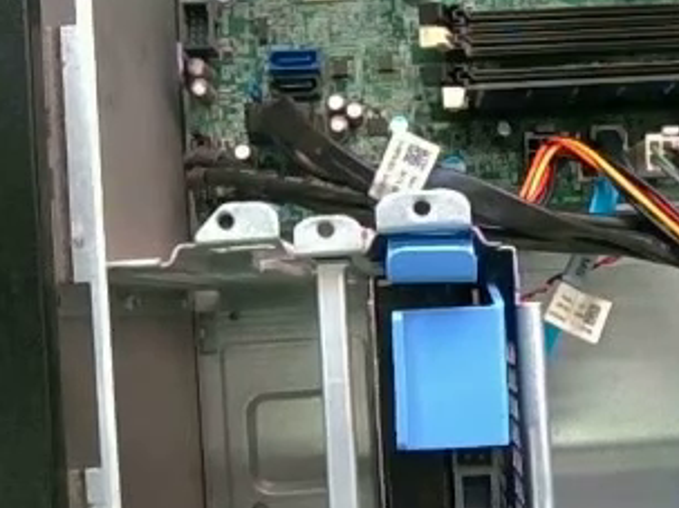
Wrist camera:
[INFO] the blue plastic latch at pixel [447, 350] grasp width: 0.8 in
[INFO] the blue plastic latch at pixel [447, 350] depth from viewpoint: 6.4 in
[INFO] Euclidean the white sticker at pixel [581, 314]–the blue plastic latch at pixel [447, 350]: 4.3 in
[INFO] camera-to-white sticker at pixel [581, 314] distance: 10.4 in
